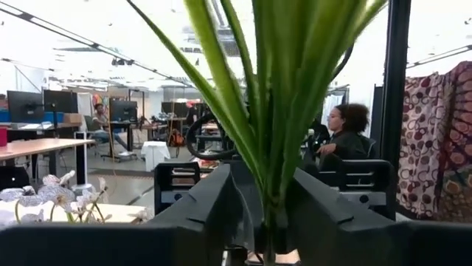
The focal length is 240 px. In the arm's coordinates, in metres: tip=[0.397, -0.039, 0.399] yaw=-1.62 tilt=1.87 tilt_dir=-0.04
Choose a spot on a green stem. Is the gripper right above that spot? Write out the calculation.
Green stem: at (273, 111)
Spot straight below the gripper: (258, 227)
Gap right in the image ~ 0.002 m
Gap up in the image ~ -0.023 m (measured in the arm's xy plane; from this camera angle, the point appears above the landing spot)
Image right, in the arm's axes = (cos(yaw), sin(yaw)) = (cos(-1.62), sin(-1.62)) = (-0.049, -0.999)
Image up, in the arm's axes = (-sin(yaw), cos(yaw)) = (0.999, -0.049)
Move = gap right * image right + gap up * image up = 0.002 * (-0.049, -0.999) + (-0.023) * (0.999, -0.049) = (-0.023, -0.001) m
Goal = tip + move = (0.397, -0.039) + (-0.023, -0.001) = (0.374, -0.040) m
Distance to move = sqrt((-0.023)**2 + (-0.001)**2) = 0.023 m
Lined up (within 0.02 m)? 0.023 >= 0.02, so no
